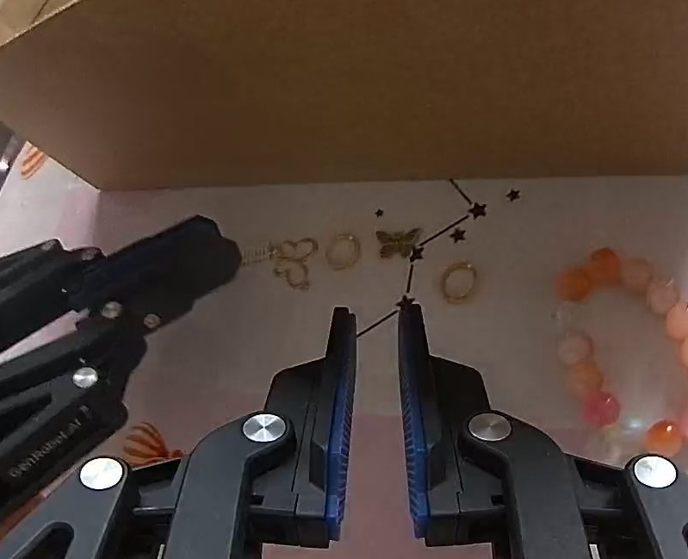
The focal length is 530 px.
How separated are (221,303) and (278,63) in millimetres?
102

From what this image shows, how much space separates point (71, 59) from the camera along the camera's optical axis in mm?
136

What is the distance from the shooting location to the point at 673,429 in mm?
106

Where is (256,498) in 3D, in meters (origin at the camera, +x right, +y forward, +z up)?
(-0.013, 0.074, -0.033)

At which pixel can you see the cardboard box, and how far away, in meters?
(450,2), 0.088 meters

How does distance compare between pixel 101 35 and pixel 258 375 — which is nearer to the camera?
pixel 101 35

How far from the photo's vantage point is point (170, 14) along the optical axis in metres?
0.107

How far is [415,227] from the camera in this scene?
0.167 metres

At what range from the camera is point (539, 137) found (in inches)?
5.06

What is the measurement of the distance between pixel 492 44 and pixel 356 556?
13.8cm

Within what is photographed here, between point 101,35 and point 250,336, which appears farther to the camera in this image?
point 250,336

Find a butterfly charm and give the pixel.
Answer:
(399, 243)

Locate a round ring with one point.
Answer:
[344,249]

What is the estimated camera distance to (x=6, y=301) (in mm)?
163

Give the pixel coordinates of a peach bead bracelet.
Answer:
(644,350)

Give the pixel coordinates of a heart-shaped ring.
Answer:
(297, 253)

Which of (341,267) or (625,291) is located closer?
(625,291)

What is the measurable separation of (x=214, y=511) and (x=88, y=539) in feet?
0.061

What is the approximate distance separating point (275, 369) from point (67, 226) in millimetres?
183

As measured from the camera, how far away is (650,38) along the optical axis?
0.272 ft

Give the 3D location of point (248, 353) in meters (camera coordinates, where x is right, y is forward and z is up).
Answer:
(-0.033, 0.182, -0.026)

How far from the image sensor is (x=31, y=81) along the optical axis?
0.156m
